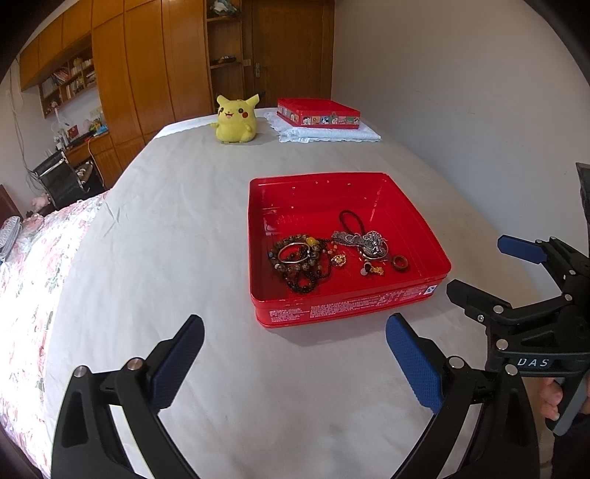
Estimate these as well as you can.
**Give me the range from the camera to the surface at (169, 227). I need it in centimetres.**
around 37.3 centimetres

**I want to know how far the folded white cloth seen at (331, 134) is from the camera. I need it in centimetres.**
around 64.3 centimetres

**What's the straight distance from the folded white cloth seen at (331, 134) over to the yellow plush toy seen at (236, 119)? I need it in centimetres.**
around 29.7 centimetres

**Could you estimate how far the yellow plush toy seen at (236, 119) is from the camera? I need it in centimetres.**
around 55.5 centimetres

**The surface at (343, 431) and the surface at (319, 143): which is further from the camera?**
the surface at (319, 143)

